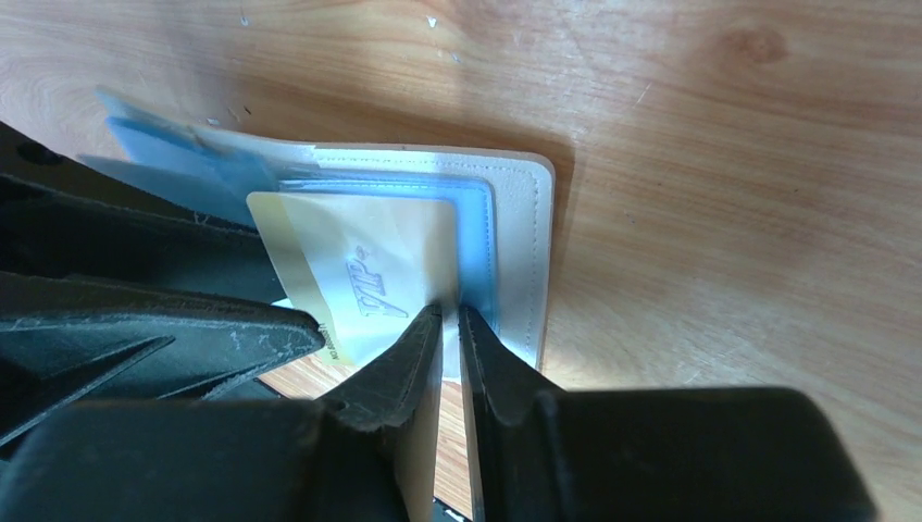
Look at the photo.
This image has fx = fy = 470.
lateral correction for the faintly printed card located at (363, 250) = Left
